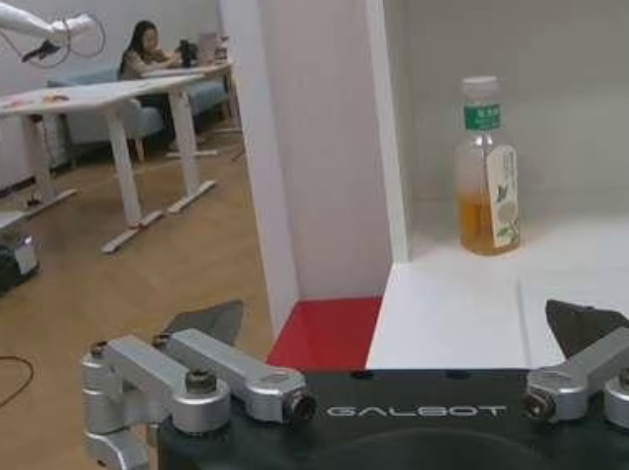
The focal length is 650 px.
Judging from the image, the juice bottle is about 0.203 metres long.
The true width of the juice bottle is 0.067 metres.
